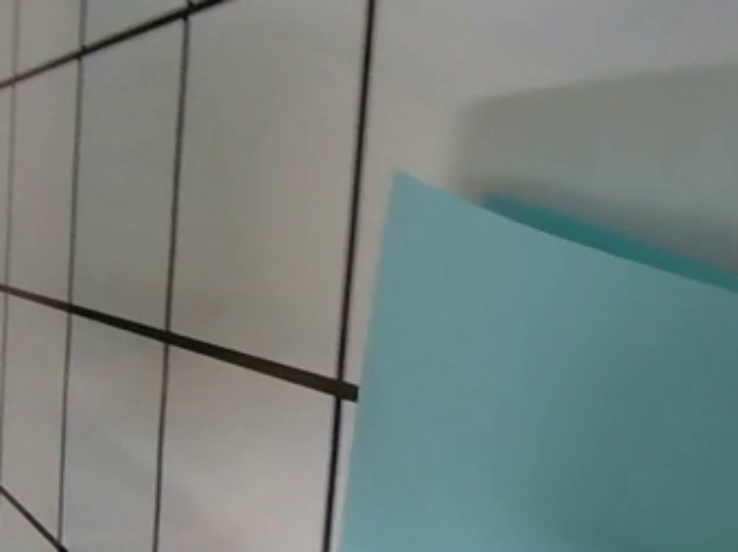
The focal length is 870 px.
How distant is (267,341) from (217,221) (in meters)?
0.04

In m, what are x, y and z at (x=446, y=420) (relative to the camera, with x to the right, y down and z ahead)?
(0.014, 0.025, 0.148)

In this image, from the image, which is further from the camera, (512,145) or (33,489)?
(33,489)

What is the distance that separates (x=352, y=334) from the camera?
195 millimetres

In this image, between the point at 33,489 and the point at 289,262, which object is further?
the point at 33,489

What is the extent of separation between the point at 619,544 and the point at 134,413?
0.21 m

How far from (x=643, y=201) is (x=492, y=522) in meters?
0.06

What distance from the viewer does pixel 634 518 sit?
0.387ft

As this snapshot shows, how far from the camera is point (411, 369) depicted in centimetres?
15.5

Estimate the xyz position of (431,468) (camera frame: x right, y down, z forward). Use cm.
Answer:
(1.1, 3.4, 15.2)

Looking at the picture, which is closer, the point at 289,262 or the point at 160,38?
the point at 289,262

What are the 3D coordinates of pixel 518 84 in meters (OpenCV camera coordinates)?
(0.027, -0.034, 0.157)

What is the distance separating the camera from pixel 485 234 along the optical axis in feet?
0.47

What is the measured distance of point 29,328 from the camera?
1.346 ft

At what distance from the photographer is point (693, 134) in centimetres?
12.6

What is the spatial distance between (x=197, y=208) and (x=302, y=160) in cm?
6.0

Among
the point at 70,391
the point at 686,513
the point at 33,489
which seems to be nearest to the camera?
the point at 686,513

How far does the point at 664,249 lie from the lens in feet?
0.42

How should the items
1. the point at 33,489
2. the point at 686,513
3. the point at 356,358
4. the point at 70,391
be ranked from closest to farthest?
the point at 686,513, the point at 356,358, the point at 70,391, the point at 33,489

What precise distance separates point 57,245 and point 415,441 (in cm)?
26.5

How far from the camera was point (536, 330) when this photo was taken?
13.2 cm

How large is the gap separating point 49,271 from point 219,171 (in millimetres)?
166

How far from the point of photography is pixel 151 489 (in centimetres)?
28.4
